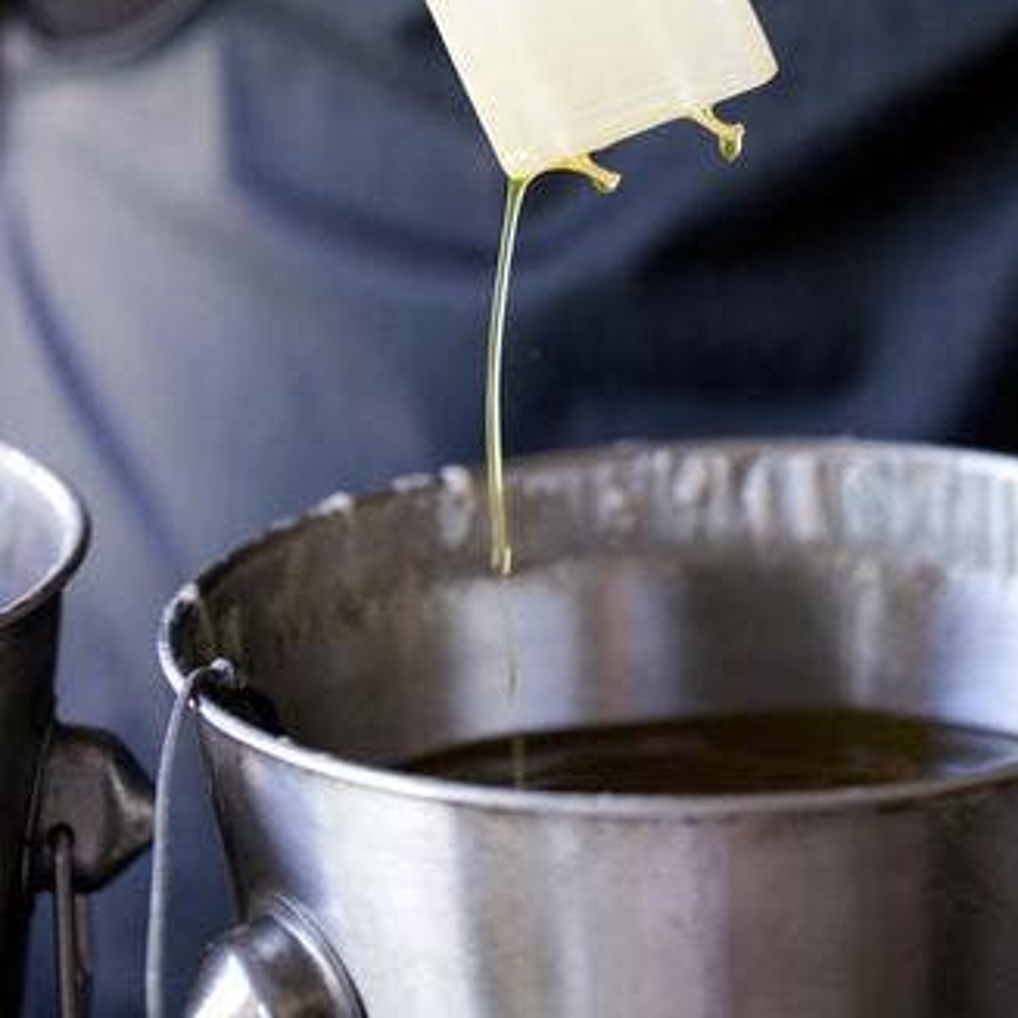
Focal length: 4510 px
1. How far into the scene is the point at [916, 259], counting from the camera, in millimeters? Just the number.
1227
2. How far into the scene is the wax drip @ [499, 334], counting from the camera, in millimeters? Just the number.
1003
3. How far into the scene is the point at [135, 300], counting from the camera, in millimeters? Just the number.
1311
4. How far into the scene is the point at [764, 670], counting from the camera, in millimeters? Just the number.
1011
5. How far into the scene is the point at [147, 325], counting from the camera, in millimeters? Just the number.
1306
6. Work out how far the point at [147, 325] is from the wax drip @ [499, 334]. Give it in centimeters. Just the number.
32.3
